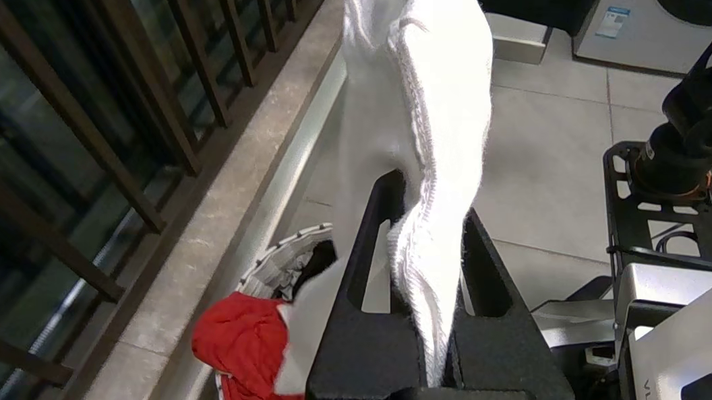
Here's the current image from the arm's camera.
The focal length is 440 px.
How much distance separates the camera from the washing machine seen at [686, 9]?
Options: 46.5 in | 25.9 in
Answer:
46.5 in
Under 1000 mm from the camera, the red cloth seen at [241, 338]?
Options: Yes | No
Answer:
Yes
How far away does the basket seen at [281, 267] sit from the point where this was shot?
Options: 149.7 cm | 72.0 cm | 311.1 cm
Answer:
72.0 cm
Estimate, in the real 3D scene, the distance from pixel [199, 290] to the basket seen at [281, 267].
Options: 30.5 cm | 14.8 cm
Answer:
14.8 cm
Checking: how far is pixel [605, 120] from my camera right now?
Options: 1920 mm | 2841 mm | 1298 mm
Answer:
1298 mm
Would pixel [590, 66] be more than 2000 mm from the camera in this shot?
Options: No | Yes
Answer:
No
